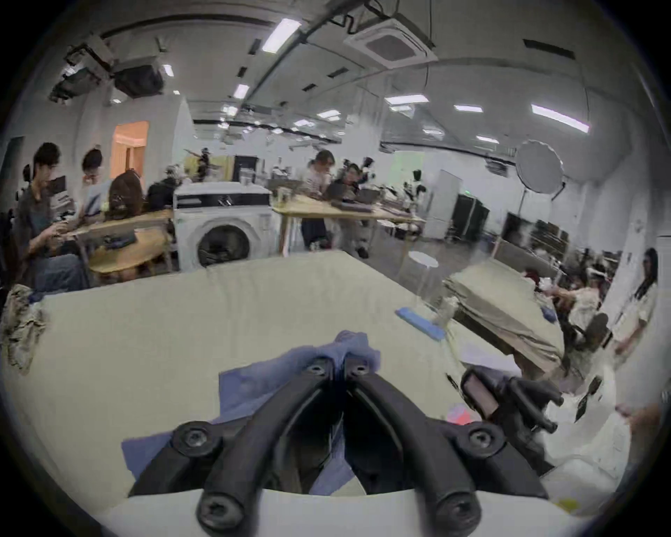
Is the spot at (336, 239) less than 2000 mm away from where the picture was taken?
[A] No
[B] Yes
[A]
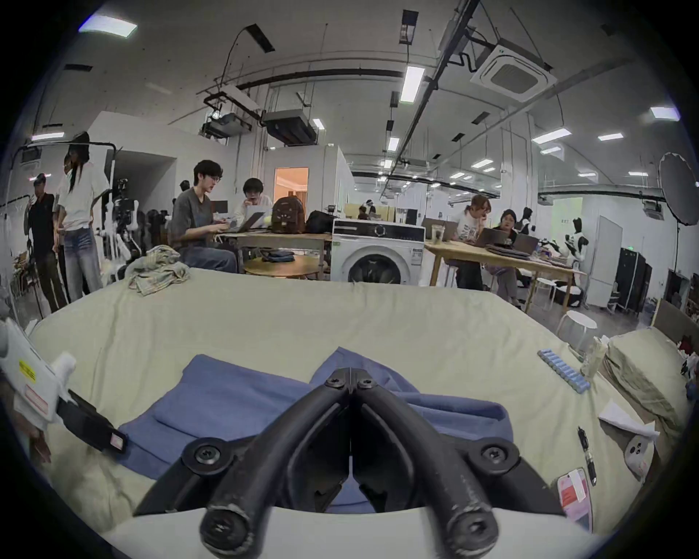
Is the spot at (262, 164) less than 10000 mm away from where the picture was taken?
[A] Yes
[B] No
[A]
